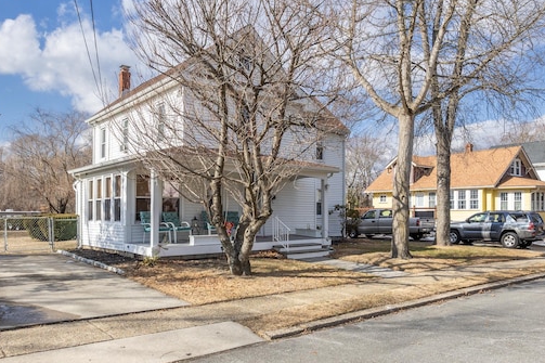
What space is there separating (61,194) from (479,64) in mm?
29122

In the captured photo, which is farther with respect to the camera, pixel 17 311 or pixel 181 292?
pixel 181 292

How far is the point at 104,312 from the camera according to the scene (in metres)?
7.11

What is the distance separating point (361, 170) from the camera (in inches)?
2100

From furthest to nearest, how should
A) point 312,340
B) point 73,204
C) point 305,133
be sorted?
point 73,204 → point 305,133 → point 312,340

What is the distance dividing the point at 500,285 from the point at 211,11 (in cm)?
942

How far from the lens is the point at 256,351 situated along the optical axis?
563 cm

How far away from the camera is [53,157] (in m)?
33.7

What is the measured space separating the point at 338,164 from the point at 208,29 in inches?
620

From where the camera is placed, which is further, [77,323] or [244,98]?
[244,98]

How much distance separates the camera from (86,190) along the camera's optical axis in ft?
56.0

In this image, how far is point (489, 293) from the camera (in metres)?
10.2

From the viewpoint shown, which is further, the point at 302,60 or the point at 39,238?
the point at 39,238

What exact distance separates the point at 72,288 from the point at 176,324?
375 cm

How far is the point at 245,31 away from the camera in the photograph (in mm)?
9246

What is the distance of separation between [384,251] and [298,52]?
32.3 ft

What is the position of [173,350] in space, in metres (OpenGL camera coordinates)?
(-1.26, -2.15, -5.46)

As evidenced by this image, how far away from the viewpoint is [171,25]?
8.82 meters

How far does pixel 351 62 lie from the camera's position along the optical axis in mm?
11732

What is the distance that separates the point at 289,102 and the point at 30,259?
10479mm

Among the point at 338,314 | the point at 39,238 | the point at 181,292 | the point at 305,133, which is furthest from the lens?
the point at 39,238

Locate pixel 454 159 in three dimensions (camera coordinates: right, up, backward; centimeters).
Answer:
(1511, 182, -3697)

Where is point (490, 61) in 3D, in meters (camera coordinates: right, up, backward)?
(6.72, 3.73, -13.78)
